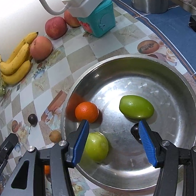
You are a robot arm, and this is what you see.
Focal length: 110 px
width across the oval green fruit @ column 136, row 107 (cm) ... 3.8
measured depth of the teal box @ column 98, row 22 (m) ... 0.212
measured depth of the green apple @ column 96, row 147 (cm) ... 15.3
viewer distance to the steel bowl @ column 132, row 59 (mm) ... 189
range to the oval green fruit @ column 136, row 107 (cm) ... 16.1
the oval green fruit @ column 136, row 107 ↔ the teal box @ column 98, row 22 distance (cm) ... 20.0
